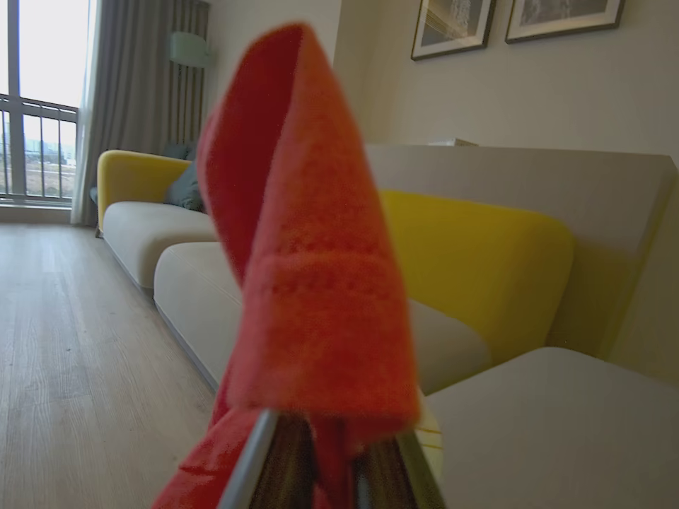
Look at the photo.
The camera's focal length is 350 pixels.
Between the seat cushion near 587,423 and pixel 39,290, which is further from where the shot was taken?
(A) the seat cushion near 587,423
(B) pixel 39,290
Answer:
(B) pixel 39,290
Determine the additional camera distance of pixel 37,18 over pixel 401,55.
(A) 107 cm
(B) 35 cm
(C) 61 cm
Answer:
(C) 61 cm
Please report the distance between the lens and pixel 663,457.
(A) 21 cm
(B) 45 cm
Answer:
(B) 45 cm
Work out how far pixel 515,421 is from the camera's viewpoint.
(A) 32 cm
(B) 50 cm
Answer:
(B) 50 cm
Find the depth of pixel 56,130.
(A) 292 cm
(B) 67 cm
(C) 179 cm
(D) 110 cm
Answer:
(A) 292 cm
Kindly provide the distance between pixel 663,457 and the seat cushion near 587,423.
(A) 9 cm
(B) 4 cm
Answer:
(A) 9 cm
